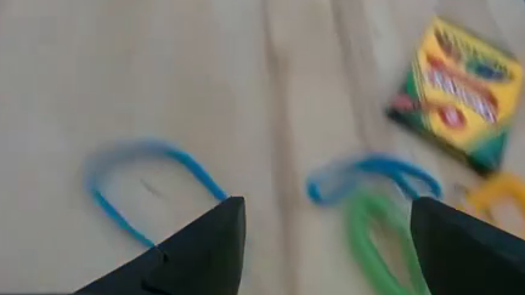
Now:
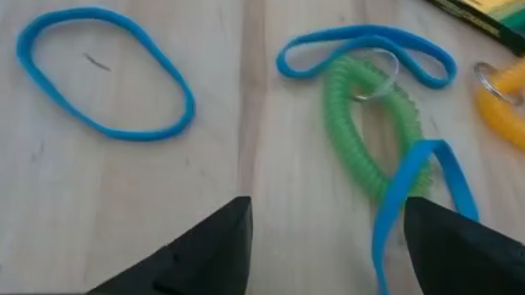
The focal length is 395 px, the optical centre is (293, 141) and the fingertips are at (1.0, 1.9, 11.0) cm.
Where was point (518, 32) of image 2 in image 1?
[480, 160]
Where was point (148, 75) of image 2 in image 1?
[199, 202]
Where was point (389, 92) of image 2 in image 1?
[397, 214]
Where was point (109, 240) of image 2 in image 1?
out of view
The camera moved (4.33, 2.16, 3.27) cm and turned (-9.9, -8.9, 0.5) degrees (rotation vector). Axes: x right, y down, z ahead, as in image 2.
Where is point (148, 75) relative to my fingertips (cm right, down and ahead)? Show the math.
In image 1: (199, 202)
Lens distortion: small
With the camera's turn undone = (199, 202) rotated by (9.9, 8.9, -0.5) degrees = (263, 133)
Parallax in x = 263 - 148 = 115 px
Pixels from centre = 263 - 293 = -30 px
Depth = (focal length * move right - pixels from centre * move ahead) / parallax = (395 * 4.33 - (-30) * 3.27) / 115 = (1710.35 - (-98.1)) / 115 = 1808.45 / 115 = 15.7 cm
Right of the camera = (x - centre x) * depth / focal length = (148 - 293) * 15.7 / 395 = -5.8 cm
Down from the camera = (y - centre y) * depth / focal length = (75 - 141) * 15.7 / 395 = -2.6 cm
From the fingertips = (right, down, depth) - fingertips = (-5.8, -2.6, 15.7) - (1.0, 1.9, 11.0) = (-6.8, -4.5, 4.7) cm
If I closed now, would that point be between the fingertips? no
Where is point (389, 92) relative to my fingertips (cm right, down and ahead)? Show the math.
In image 1: (397, 214)
Lens distortion: small
With the camera's turn undone = (397, 214) rotated by (9.9, 8.9, -0.5) degrees = (464, 146)
Parallax in x = 464 - 389 = 75 px
Pixels from centre = 464 - 293 = 171 px
Depth = (focal length * move right - pixels from centre * move ahead) / parallax = (395 * 4.33 - 171 * 3.27) / 75 = (1710.35 - 559.17) / 75 = 1151.18 / 75 = 15.3 cm
Right of the camera = (x - centre x) * depth / focal length = (389 - 293) * 15.3 / 395 = 3.7 cm
Down from the camera = (y - centre y) * depth / focal length = (92 - 141) * 15.3 / 395 = -1.9 cm
From the fingertips = (right, down, depth) - fingertips = (3.7, -1.9, 15.3) - (1.0, 1.9, 11.0) = (2.7, -3.8, 4.3) cm
If I closed now, would that point be between the fingertips? no
